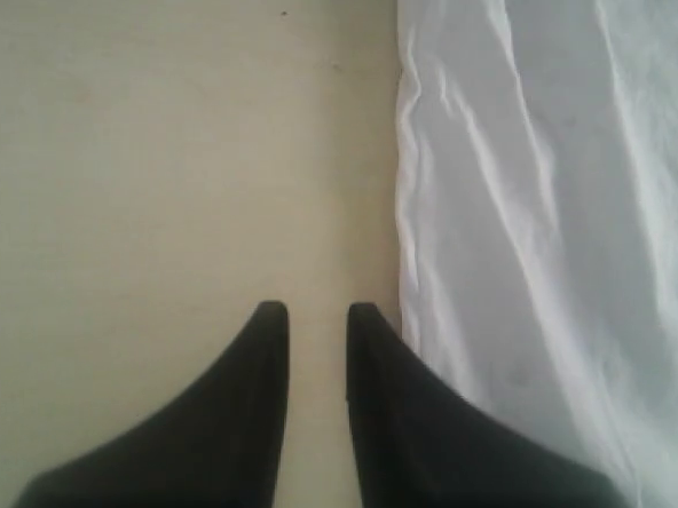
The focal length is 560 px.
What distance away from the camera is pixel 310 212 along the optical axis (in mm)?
193

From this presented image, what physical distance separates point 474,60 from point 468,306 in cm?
9.4

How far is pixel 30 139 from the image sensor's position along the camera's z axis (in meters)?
0.16

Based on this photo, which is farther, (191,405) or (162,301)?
(162,301)

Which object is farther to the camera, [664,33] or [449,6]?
[664,33]

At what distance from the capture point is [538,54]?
22.8 cm

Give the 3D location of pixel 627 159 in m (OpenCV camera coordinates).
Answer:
(0.122, -0.040, 0.242)

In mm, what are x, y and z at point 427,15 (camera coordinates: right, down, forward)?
(31, -84, 197)

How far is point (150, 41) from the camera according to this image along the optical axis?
17.8 cm

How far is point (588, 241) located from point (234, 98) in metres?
0.15

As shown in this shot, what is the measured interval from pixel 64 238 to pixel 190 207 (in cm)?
3.7

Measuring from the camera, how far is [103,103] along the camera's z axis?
0.565 ft

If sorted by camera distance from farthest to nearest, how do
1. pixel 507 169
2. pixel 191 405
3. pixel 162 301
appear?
pixel 507 169 → pixel 162 301 → pixel 191 405

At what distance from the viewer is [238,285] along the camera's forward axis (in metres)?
0.18

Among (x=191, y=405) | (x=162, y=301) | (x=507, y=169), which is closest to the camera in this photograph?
(x=191, y=405)

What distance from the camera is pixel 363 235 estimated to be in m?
0.20

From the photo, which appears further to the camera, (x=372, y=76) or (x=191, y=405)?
(x=372, y=76)

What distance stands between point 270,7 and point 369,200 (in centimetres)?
7.6

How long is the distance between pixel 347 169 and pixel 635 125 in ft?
0.45

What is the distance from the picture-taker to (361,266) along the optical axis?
199mm

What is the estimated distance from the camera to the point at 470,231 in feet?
0.68

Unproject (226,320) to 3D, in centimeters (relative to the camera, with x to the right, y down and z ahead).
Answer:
(-3.6, 2.1, 18.2)

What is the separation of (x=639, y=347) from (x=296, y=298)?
153 millimetres
